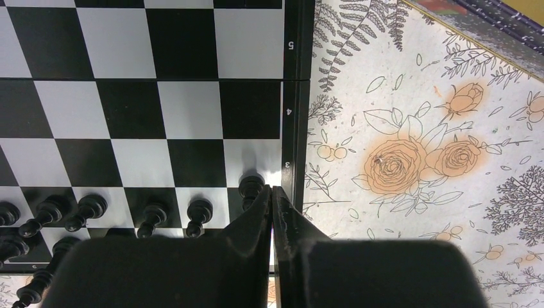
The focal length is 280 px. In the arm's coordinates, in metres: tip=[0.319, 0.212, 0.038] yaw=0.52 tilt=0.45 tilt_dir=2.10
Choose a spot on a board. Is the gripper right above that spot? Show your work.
Board: at (155, 86)
Going straight down, the gripper lands at: (273, 175)
Gap right in the image ≈ -0.059 m
Gap up in the image ≈ 0.054 m
Image right, in the arm's axes = (cos(yaw), sin(yaw)) = (cos(0.52), sin(0.52)) = (0.868, 0.497)
Image up, in the arm's axes = (-sin(yaw), cos(yaw)) = (-0.497, 0.868)
Move = gap right * image right + gap up * image up = -0.059 * (0.868, 0.497) + 0.054 * (-0.497, 0.868) = (-0.078, 0.018) m
Goal = tip + move = (0.319, 0.212) + (-0.078, 0.018) = (0.241, 0.230) m
Distance to move = sqrt((-0.078)^2 + 0.018^2) = 0.080 m
Lined up (within 0.02 m)? 0.080 >= 0.02, so no
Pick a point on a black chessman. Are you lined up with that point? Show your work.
Black chessman: at (91, 205)
Going straight down, the gripper lands at: (273, 175)
Gap right in the image ≈ -0.110 m
Gap up in the image ≈ -0.014 m
Image right, in the arm's axes = (cos(yaw), sin(yaw)) = (cos(0.52), sin(0.52)) = (0.868, 0.497)
Image up, in the arm's axes = (-sin(yaw), cos(yaw)) = (-0.497, 0.868)
Move = gap right * image right + gap up * image up = -0.110 * (0.868, 0.497) + (-0.014) * (-0.497, 0.868) = (-0.089, -0.067) m
Goal = tip + move = (0.319, 0.212) + (-0.089, -0.067) = (0.230, 0.145) m
Distance to move = sqrt((-0.089)^2 + (-0.067)^2) = 0.111 m
Lined up (within 0.02 m)? 0.111 >= 0.02, so no
